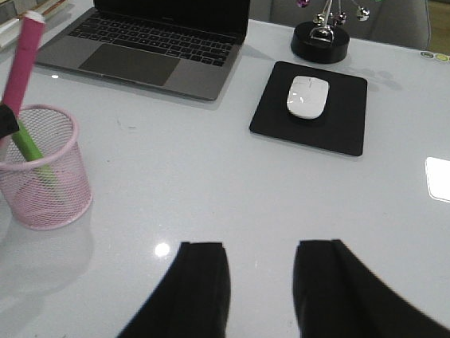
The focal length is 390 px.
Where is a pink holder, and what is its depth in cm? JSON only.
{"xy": [46, 193], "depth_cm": 38.1}
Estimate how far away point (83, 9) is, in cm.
77.2
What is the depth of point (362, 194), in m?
0.495
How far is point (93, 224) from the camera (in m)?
0.425
